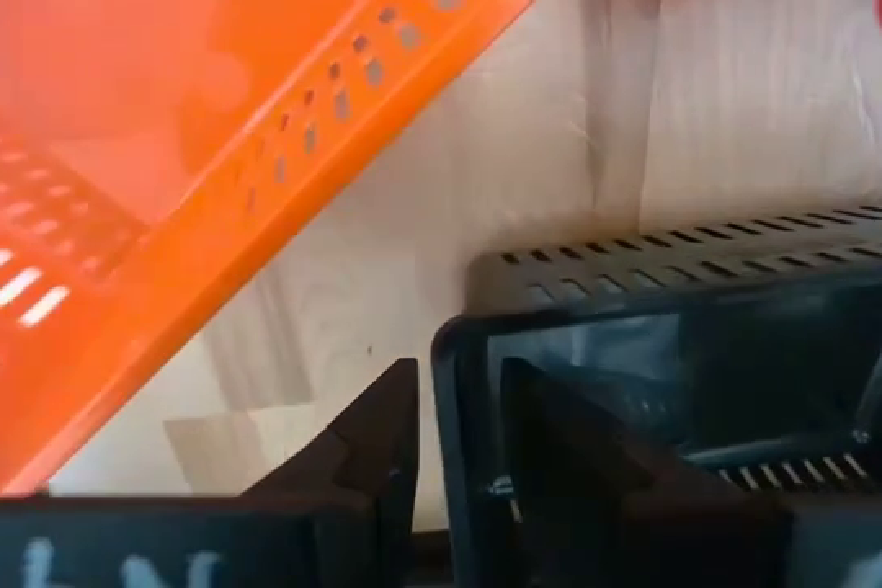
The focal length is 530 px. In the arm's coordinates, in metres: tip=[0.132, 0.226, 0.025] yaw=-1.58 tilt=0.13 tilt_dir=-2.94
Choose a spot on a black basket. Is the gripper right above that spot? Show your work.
Black basket: pixel (709, 342)
Going straight down, the gripper lands at: (448, 296)
Error right in the image ≈ 0.074 m
Error up in the image ≈ -0.013 m
Image right, in the arm's axes = (cos(yaw), sin(yaw)) = (cos(-1.58), sin(-1.58)) = (-0.009, -1.000)
Image up, in the arm's axes = (-sin(yaw), cos(yaw)) = (1.000, -0.009)
Move = error right × image right + error up × image up = 0.074 × (-0.009, -1.000) + (-0.013) × (1.000, -0.009) = (-0.014, -0.074) m
Goal = tip + move = (0.132, 0.226) + (-0.014, -0.074) = (0.118, 0.152) m
Distance to move = √((-0.014)² + (-0.074)²) = 0.075 m
Lined up (within 0.02 m)? 0.075 ≥ 0.02, so no
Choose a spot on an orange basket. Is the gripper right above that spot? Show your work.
Orange basket: pixel (138, 180)
Going straight down, the gripper lands at: (448, 296)
Error right in the image ≈ -0.075 m
Error up in the image ≈ 0.034 m
Image right, in the arm's axes = (cos(yaw), sin(yaw)) = (cos(-1.58), sin(-1.58)) = (-0.009, -1.000)
Image up, in the arm's axes = (-sin(yaw), cos(yaw)) = (1.000, -0.009)
Move = error right × image right + error up × image up = -0.075 × (-0.009, -1.000) + 0.034 × (1.000, -0.009) = (0.035, 0.075) m
Goal = tip + move = (0.132, 0.226) + (0.035, 0.075) = (0.167, 0.301) m
Distance to move = √(0.035² + 0.075²) = 0.083 m
Lined up (within 0.02 m)? 0.083 ≥ 0.02, so no
